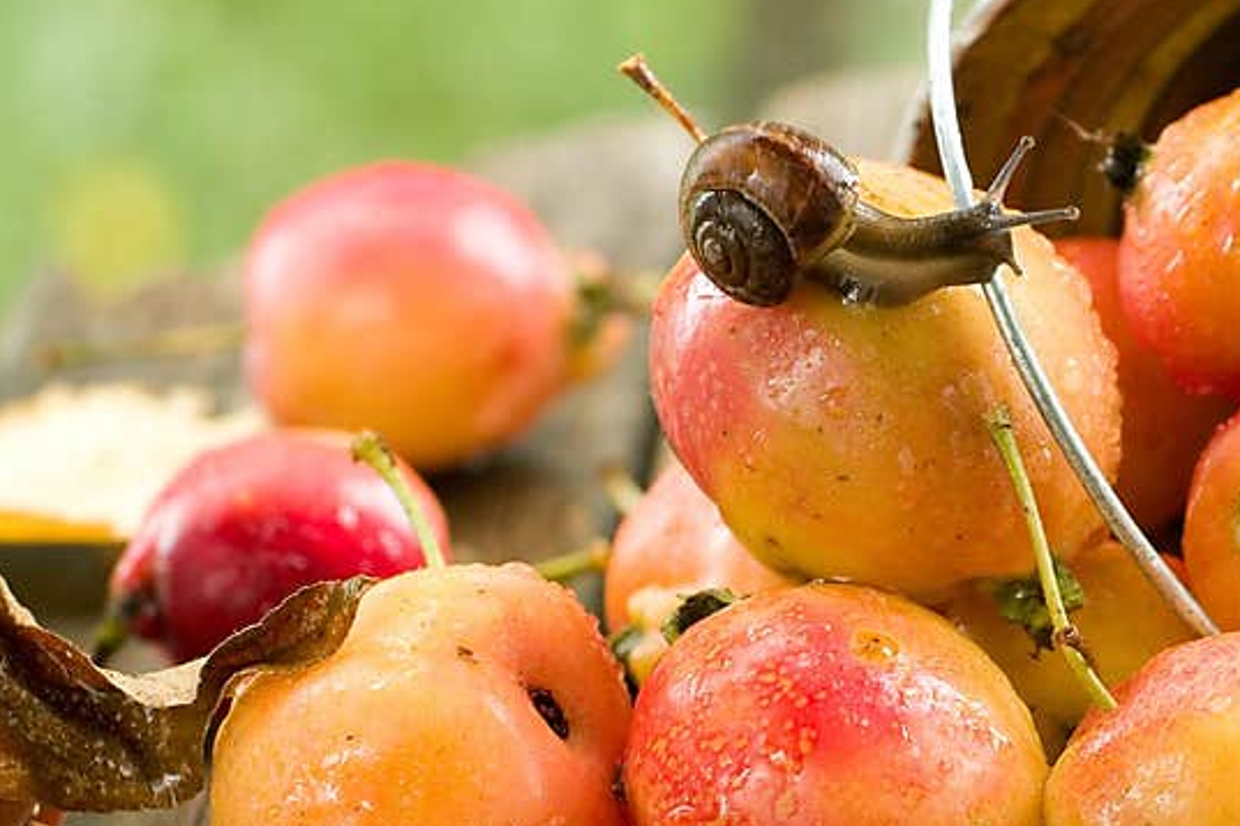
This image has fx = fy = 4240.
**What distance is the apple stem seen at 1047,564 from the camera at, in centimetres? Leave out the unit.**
38

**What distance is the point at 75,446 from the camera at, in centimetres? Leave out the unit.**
54

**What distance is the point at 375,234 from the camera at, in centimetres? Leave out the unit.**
53

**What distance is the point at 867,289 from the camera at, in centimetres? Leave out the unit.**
39

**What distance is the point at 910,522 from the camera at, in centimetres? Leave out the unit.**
39

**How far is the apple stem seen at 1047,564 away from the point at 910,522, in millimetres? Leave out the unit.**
17

